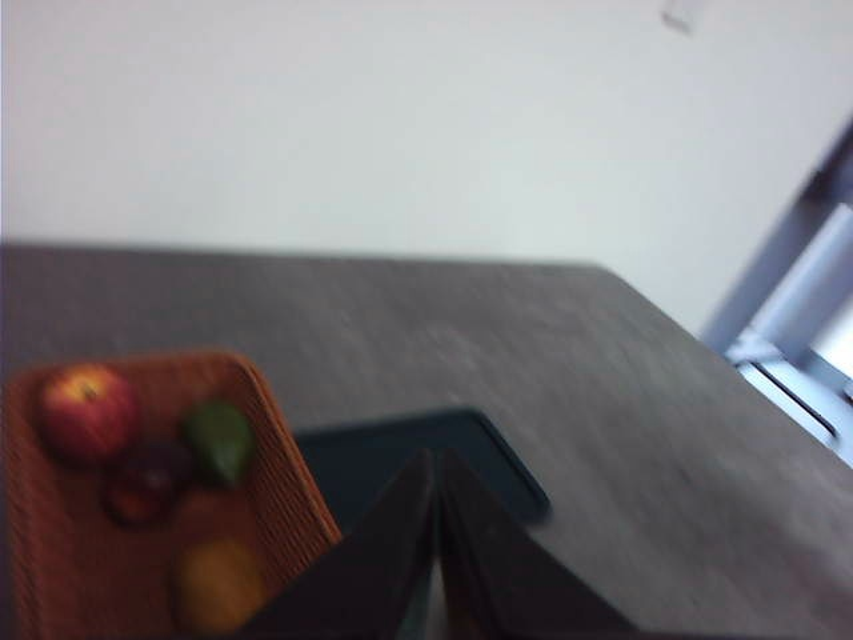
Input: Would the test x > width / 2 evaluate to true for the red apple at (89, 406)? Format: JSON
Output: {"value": "no"}
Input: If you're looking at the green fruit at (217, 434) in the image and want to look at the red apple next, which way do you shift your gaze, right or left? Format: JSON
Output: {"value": "left"}
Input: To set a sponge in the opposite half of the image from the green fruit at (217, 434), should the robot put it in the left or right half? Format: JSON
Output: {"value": "right"}
